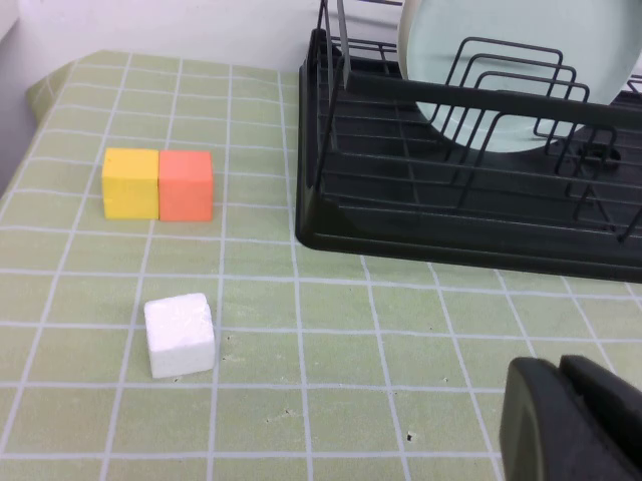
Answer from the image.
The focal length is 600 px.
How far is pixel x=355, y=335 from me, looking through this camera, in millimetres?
Looking through the camera, pixel x=355, y=335 is about 382 millimetres away.
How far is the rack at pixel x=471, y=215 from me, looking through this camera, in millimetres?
Looking through the camera, the rack at pixel x=471, y=215 is about 466 millimetres away.
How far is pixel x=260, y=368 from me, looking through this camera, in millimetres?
Looking through the camera, pixel x=260, y=368 is about 352 millimetres away.
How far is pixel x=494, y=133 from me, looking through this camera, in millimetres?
Looking through the camera, pixel x=494, y=133 is about 530 millimetres away.
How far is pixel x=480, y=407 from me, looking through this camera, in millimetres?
Looking through the camera, pixel x=480, y=407 is about 353 millimetres away.
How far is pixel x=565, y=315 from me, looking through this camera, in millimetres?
Looking through the camera, pixel x=565, y=315 is about 423 millimetres away.
